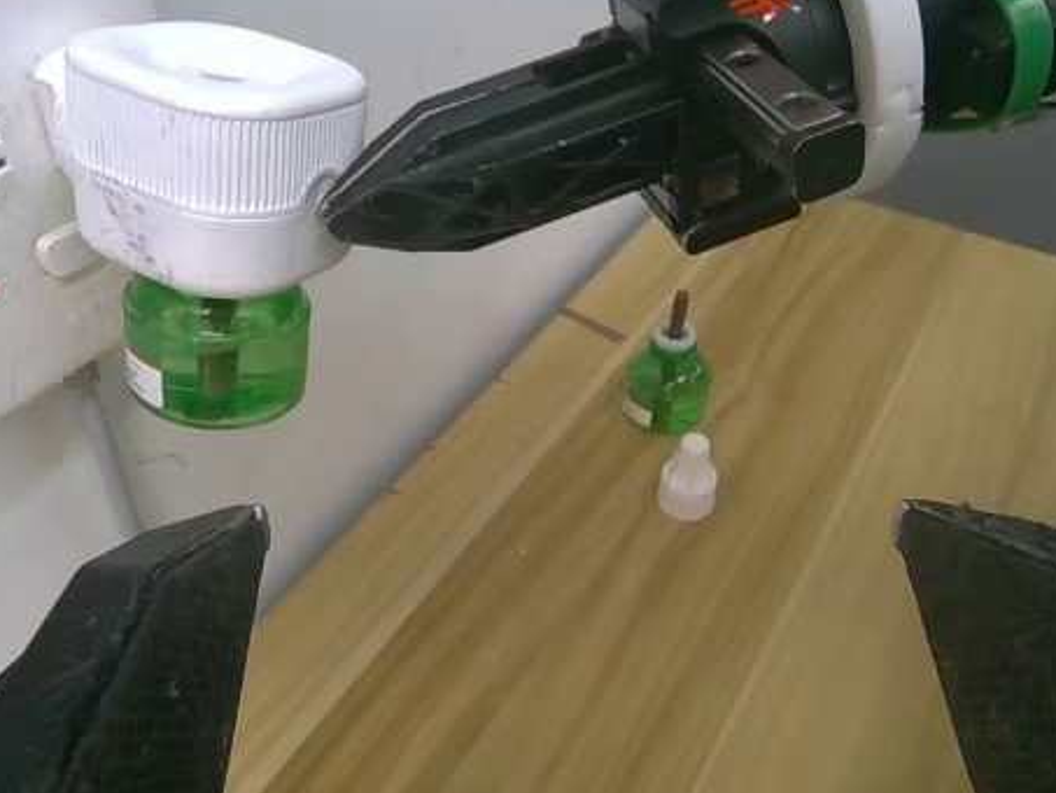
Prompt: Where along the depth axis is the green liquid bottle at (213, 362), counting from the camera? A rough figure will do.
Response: The depth is 19 cm.

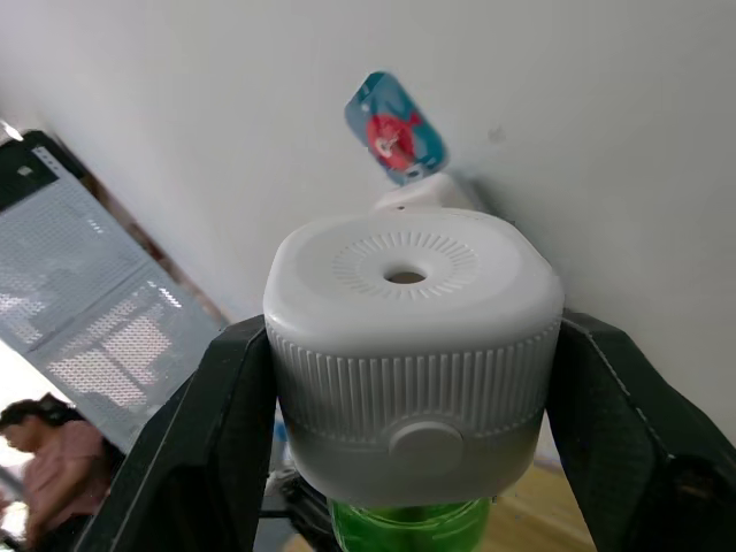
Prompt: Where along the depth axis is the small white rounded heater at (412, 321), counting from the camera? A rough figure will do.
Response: The depth is 7 cm.

